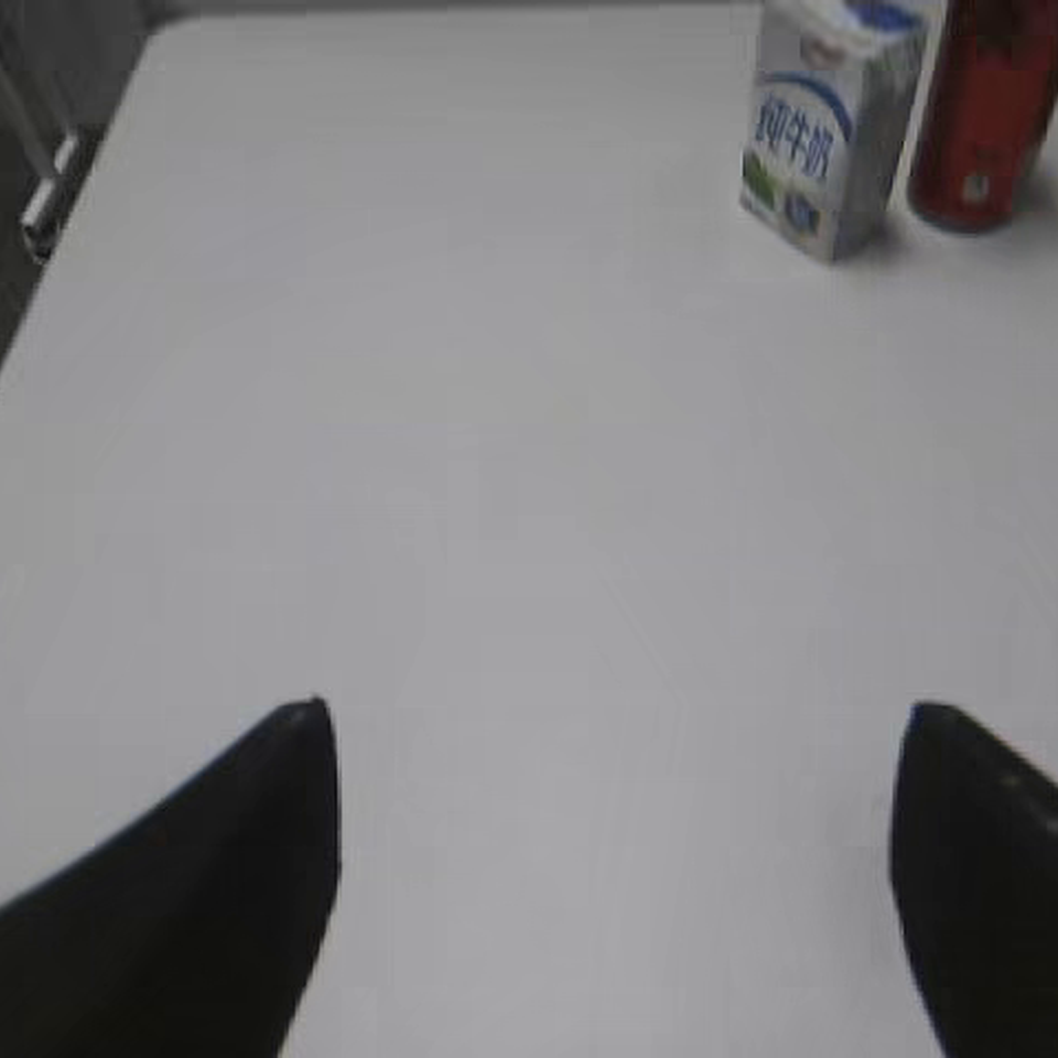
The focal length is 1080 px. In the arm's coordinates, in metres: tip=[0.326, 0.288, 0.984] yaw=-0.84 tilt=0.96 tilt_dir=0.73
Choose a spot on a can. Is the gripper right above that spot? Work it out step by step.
Can: pixel (990, 111)
Going straight down, the gripper lands: below the image
Offset right in the image ≈ 0.166 m
Offset up in the image ≈ 0.366 m
Image right, in the arm's axes = (cos(yaw), sin(yaw)) = (cos(-0.84), sin(-0.84)) = (0.667, -0.745)
Image up, in the arm's axes = (-sin(yaw), cos(yaw)) = (0.745, 0.667)
Move = offset right * image right + offset up * image up = 0.166 * (0.667, -0.745) + 0.366 * (0.745, 0.667) = (0.383, 0.120) m
Target = tip + move = (0.326, 0.288) + (0.383, 0.120) = (0.709, 0.408) m
Length of the move = sqrt(0.383^2 + 0.120^2) = 0.401 m
Lined up (within 0.02 m)? 0.401 >= 0.02, so no
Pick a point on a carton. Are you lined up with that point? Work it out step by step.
Carton: pixel (825, 122)
Going straight down, the gripper lands: below the image
Offset right in the image ≈ 0.092 m
Offset up in the image ≈ 0.355 m
Image right, in the arm's axes = (cos(yaw), sin(yaw)) = (cos(-0.84), sin(-0.84)) = (0.667, -0.745)
Image up, in the arm's axes = (-sin(yaw), cos(yaw)) = (0.745, 0.667)
Move = offset right * image right + offset up * image up = 0.092 * (0.667, -0.745) + 0.355 * (0.745, 0.667) = (0.326, 0.168) m
Target = tip + move = (0.326, 0.288) + (0.326, 0.168) = (0.652, 0.456) m
Length of the move = sqrt(0.326^2 + 0.168^2) = 0.367 m
Lined up (within 0.02 m)? 0.367 >= 0.02, so no
